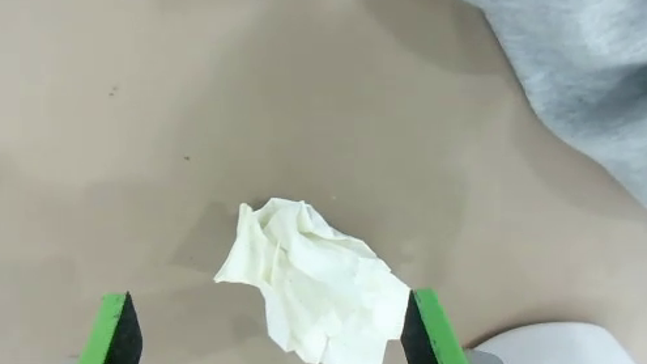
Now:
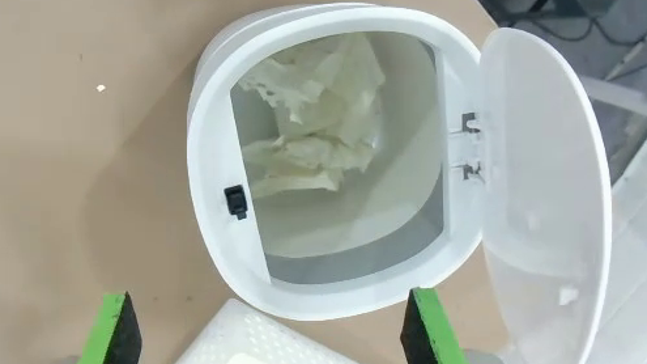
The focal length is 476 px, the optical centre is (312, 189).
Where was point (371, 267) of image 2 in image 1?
out of view
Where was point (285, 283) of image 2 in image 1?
out of view
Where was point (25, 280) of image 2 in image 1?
out of view
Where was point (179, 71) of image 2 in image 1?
hidden
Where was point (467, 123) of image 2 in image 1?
out of view
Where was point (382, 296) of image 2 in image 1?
out of view
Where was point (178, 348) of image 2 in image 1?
out of view
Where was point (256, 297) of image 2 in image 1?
out of view
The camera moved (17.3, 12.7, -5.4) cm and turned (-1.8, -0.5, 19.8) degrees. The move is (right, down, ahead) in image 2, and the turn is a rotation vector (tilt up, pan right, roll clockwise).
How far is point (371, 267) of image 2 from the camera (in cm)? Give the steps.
In image 1: out of view, so can't triangulate
Estimated depth ≈ 23.4 cm
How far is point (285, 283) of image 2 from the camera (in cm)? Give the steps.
In image 1: out of view, so can't triangulate
Estimated depth ≈ 21.8 cm
